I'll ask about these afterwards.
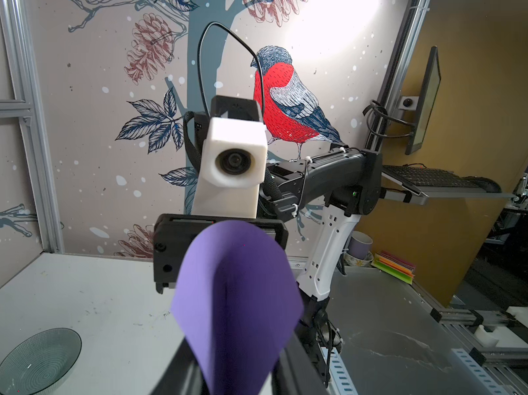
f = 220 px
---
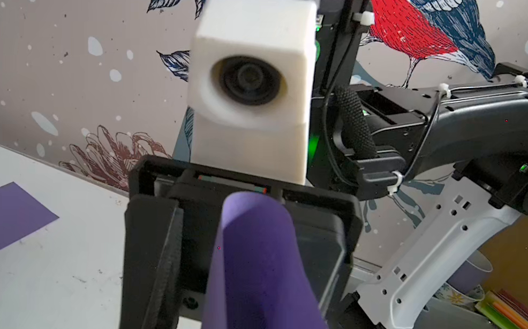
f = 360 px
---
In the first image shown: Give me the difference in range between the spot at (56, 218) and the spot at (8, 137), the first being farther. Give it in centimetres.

14.0 cm

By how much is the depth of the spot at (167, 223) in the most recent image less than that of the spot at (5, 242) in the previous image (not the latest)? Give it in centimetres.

42.5 cm

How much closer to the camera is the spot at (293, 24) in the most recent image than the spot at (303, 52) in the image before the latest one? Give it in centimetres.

54.8 cm

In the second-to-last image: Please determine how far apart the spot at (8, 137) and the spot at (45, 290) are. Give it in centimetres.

39.9 cm

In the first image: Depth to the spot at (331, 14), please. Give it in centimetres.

62.3 cm

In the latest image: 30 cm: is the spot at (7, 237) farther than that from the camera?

yes

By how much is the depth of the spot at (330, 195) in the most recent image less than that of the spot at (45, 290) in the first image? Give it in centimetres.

37.2 cm

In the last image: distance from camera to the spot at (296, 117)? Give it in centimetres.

12.1 cm

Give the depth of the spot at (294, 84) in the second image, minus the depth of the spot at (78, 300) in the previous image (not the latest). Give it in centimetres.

-42.5 cm

